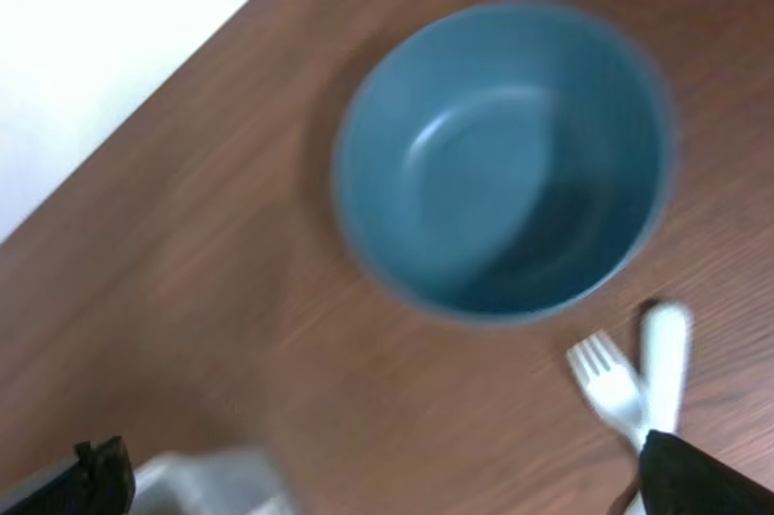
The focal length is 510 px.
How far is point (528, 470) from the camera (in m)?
0.30
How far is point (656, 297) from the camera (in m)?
0.29
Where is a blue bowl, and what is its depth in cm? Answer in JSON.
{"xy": [503, 161], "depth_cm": 32.3}
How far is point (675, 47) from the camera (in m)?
0.30
